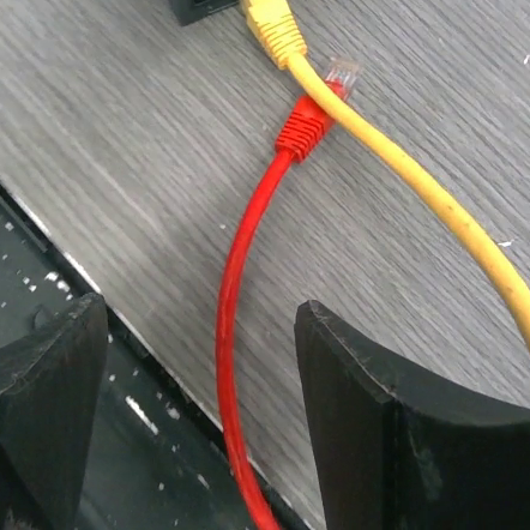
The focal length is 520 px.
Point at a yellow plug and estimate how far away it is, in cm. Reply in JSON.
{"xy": [264, 2], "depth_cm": 17.4}
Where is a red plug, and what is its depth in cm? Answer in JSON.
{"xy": [307, 127], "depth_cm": 17.4}
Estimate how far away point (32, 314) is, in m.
0.175
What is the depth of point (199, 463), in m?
0.169
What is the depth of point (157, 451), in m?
0.169
